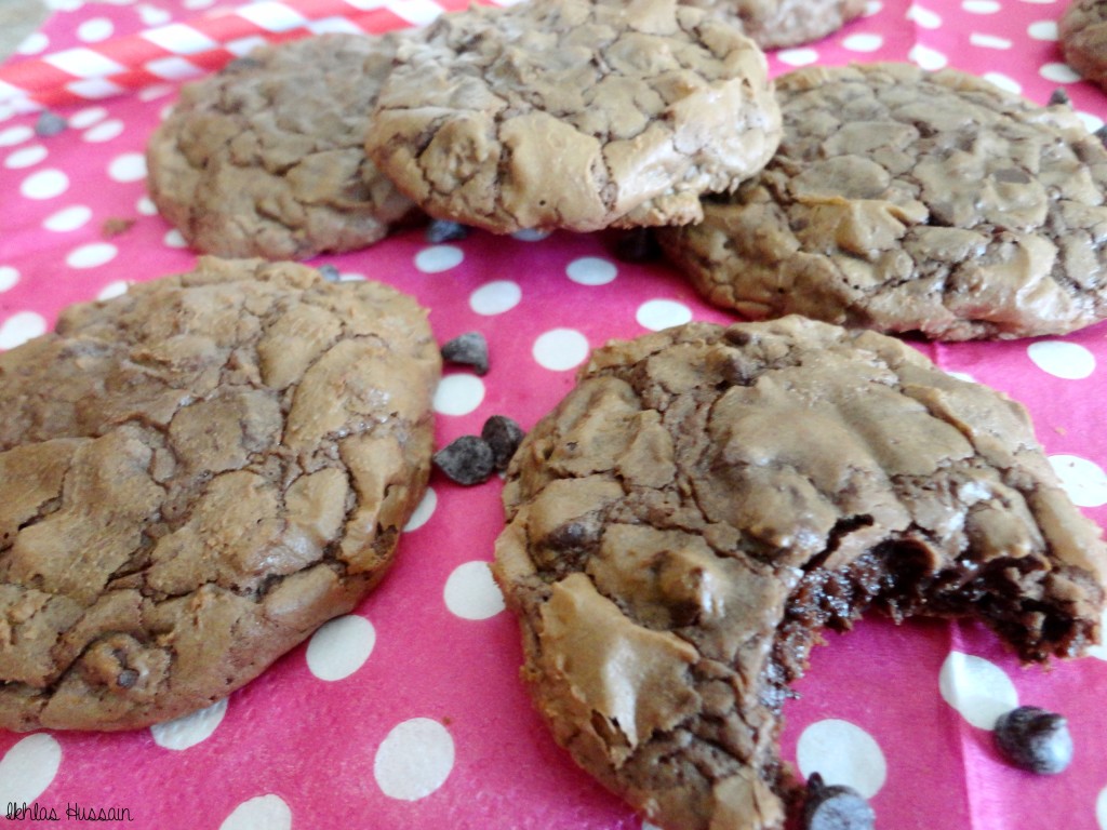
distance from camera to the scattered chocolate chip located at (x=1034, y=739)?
5.6 inches
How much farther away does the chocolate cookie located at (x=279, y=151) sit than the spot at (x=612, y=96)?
1.4 inches
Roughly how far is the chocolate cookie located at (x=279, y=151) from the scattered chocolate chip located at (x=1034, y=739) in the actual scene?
7.0 inches
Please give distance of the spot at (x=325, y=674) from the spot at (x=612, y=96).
4.3 inches
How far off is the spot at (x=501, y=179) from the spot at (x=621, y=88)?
1.1 inches
